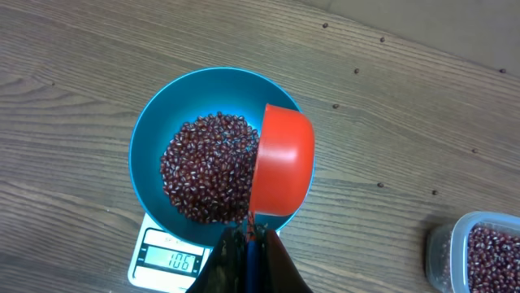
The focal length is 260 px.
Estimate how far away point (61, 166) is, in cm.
30.8
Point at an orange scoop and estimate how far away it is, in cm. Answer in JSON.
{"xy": [282, 176], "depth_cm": 12.7}
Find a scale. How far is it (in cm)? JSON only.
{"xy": [168, 260], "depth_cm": 28.6}
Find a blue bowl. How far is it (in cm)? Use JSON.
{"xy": [228, 89], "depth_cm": 28.7}
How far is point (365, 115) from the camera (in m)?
0.386
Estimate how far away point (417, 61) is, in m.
0.425
